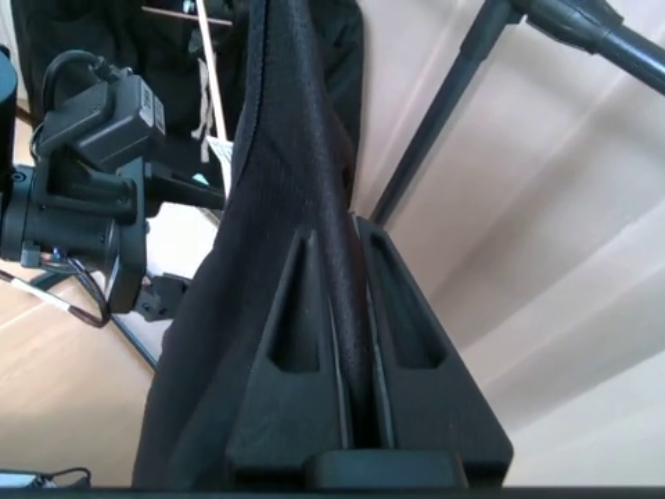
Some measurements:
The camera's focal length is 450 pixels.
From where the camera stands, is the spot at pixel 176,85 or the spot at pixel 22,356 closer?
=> spot at pixel 176,85
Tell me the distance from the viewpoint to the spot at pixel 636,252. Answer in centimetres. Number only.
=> 61.3
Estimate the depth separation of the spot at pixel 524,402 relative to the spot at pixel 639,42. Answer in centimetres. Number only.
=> 55.3
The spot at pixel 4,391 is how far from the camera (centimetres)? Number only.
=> 108.0
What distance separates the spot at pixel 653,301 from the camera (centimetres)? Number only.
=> 62.9
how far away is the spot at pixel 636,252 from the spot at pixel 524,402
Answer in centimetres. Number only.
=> 37.5
